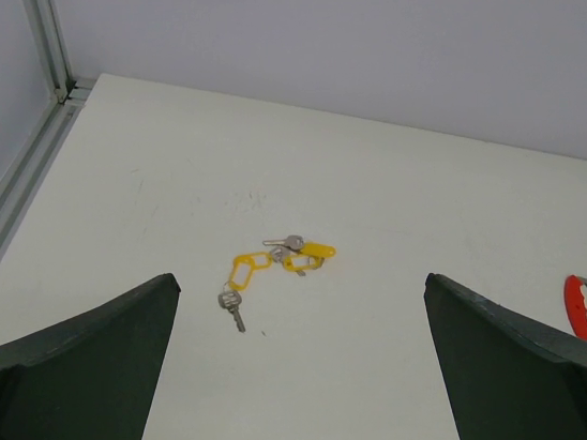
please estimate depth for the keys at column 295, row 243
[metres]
0.545 metres or so.
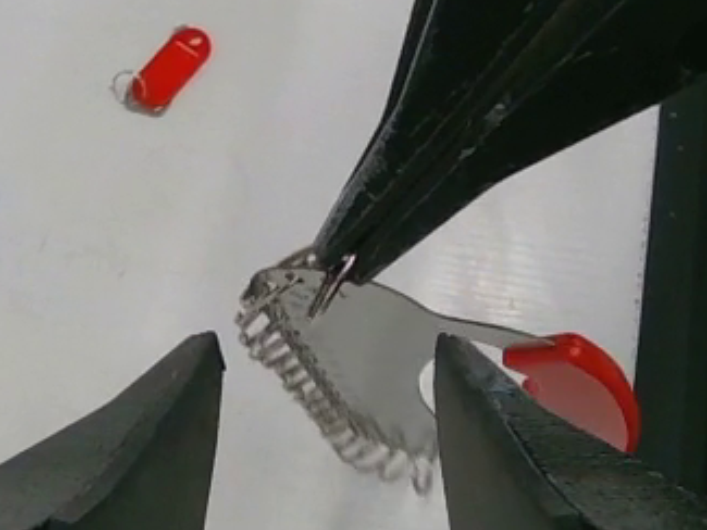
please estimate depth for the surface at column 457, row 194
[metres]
0.138 metres or so.
